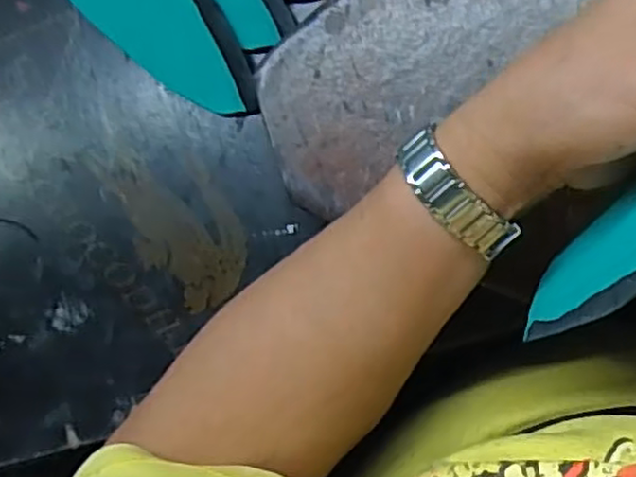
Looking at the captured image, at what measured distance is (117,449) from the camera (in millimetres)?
288

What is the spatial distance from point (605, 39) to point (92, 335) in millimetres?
292

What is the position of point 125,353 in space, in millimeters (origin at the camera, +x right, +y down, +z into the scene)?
(-92, 59, 376)

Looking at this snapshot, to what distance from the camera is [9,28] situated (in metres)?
0.398

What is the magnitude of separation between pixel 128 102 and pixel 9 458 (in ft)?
0.630

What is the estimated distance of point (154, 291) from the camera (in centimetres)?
36.9

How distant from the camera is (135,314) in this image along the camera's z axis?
372 mm

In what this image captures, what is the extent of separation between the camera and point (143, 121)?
0.375m

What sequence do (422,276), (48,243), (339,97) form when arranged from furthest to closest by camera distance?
1. (48,243)
2. (339,97)
3. (422,276)

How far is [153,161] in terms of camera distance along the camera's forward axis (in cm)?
37.3

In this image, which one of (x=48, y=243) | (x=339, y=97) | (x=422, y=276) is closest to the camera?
(x=422, y=276)

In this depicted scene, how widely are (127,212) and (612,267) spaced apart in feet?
0.809

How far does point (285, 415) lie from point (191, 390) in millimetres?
41

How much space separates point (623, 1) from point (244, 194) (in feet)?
0.682

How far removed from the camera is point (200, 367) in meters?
0.289

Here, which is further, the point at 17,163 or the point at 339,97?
the point at 17,163

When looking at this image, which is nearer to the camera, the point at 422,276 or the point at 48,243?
the point at 422,276

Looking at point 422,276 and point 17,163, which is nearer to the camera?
point 422,276

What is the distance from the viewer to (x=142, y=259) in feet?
1.222

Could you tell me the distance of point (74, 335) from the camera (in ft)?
1.264

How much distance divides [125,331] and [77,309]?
0.092 ft

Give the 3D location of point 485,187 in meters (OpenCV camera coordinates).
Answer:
(0.059, -0.018, 0.236)

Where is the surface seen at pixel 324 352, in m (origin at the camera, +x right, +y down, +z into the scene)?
(0.004, 0.043, 0.266)
